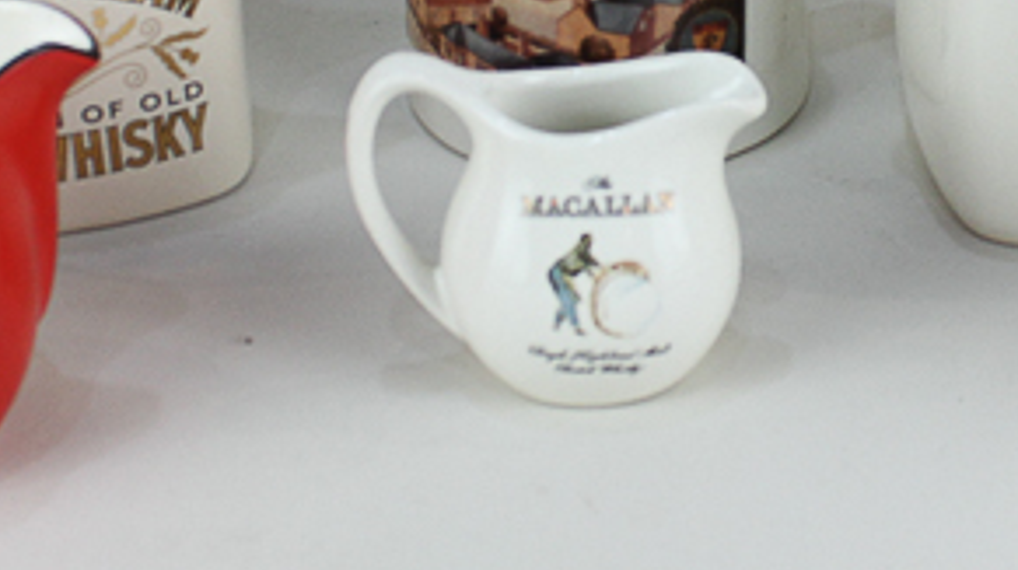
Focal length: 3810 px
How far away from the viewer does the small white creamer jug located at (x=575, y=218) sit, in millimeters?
Approximately 798 millimeters.

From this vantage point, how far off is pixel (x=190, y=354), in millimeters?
Approximately 850 millimeters.

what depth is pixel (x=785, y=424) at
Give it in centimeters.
Approximately 81.9 centimeters.

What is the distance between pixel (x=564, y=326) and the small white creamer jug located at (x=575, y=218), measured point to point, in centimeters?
Approximately 2.5 centimeters.

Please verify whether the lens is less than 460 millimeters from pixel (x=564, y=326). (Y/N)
N.

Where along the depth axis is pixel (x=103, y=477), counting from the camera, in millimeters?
Approximately 806 millimeters.

